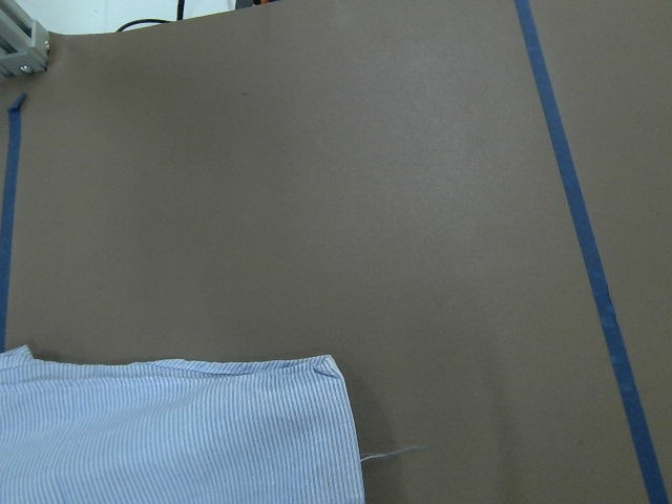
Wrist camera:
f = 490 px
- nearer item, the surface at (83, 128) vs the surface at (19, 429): surface at (19, 429)
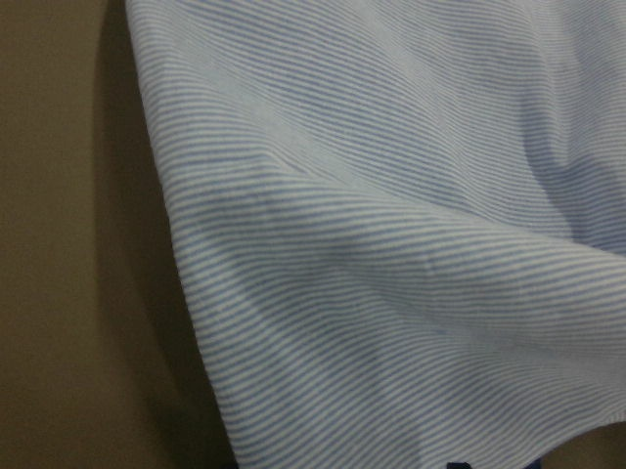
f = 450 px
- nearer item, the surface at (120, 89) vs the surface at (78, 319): surface at (78, 319)
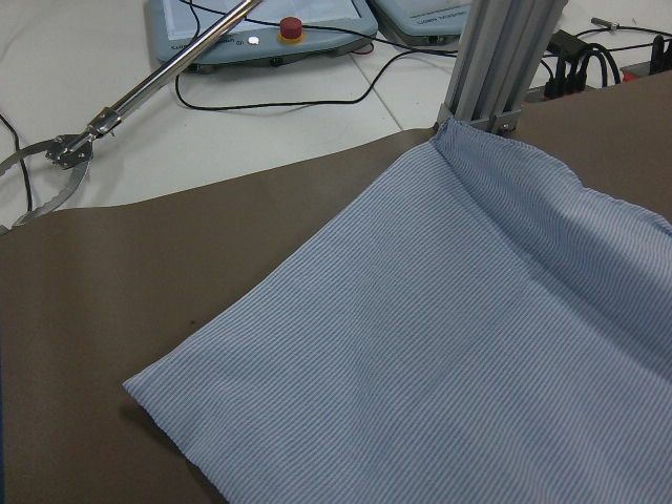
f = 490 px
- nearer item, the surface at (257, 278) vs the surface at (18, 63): surface at (257, 278)
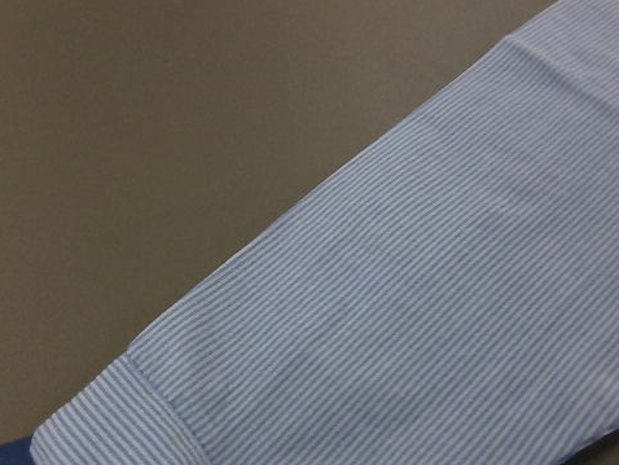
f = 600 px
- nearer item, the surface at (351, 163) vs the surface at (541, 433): surface at (541, 433)
